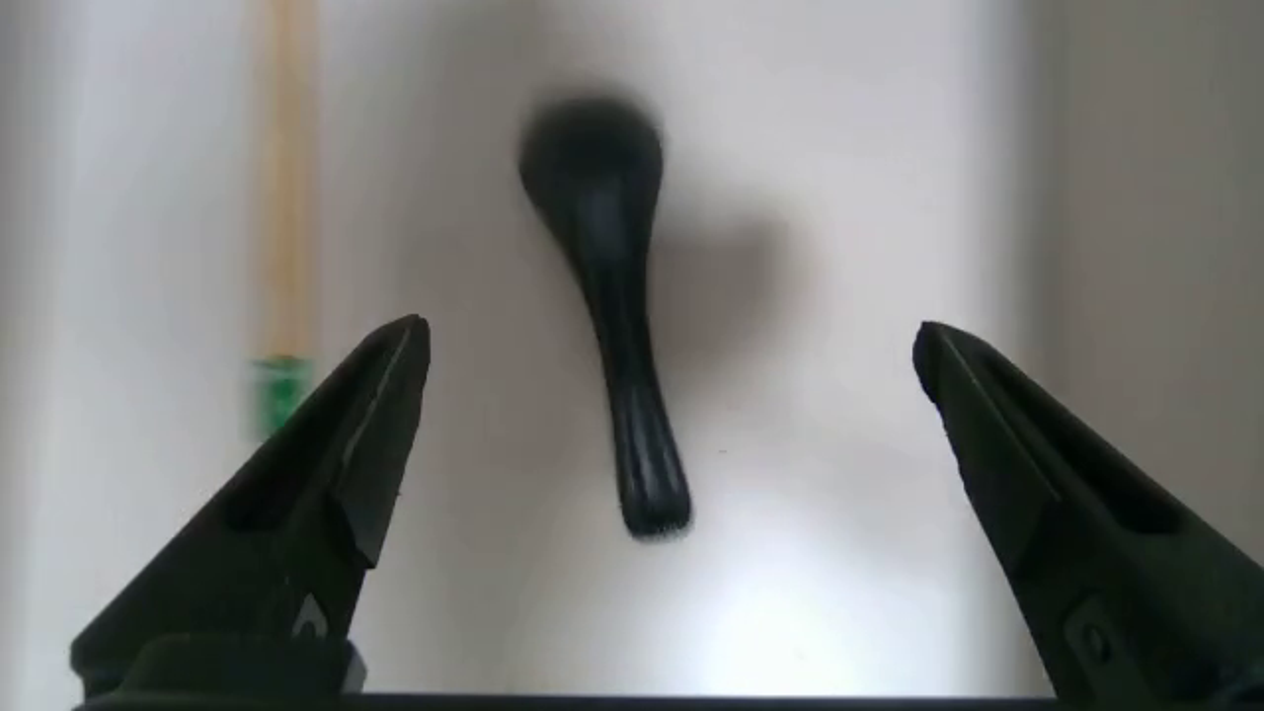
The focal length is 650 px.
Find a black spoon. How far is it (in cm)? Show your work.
Location: (617, 316)
Edges: (586, 96), (618, 498)
Size in pixels = sqrt((618 - 586)^2 + (498 - 96)^2) = 403 px
Actual size ≈ 13.8 cm
Depth = focal length * actual size / size in pixels = 650 * 13.8 / 403 = 22.3 cm
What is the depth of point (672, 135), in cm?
22.5
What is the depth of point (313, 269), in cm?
22.0
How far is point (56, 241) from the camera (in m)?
0.215
